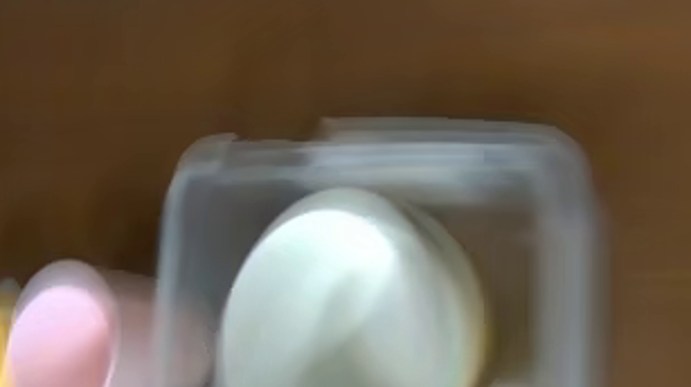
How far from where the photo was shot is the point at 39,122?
54.0 cm

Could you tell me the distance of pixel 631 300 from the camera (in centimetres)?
31.0

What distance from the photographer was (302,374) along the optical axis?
335 mm

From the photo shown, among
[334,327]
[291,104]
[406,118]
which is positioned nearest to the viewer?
[334,327]

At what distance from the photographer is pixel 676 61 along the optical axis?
1.032 ft

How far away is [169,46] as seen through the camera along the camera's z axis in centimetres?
48.6

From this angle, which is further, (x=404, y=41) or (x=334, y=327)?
(x=404, y=41)

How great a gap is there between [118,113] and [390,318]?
0.253 metres

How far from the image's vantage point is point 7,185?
21.61 inches

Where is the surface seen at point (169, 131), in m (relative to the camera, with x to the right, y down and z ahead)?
(-0.104, -0.037, 0.475)

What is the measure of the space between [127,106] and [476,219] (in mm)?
254

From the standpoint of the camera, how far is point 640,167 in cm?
31.6

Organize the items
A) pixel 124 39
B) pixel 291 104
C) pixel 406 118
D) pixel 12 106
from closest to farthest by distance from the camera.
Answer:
1. pixel 406 118
2. pixel 291 104
3. pixel 124 39
4. pixel 12 106

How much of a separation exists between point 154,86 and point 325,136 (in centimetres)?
13.6

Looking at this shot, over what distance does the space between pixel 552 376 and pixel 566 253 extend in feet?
0.190

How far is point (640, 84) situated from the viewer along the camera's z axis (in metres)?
0.322

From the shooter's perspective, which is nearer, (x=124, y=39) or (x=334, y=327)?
(x=334, y=327)

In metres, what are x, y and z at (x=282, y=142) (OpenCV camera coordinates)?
(-0.033, -0.028, 0.428)

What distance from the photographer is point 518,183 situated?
346 millimetres

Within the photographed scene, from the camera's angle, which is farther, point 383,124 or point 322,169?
point 383,124

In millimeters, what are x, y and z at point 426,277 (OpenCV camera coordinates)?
(38, 38, 329)

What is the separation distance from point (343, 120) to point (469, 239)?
3.99 inches

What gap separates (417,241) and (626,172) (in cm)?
10.1
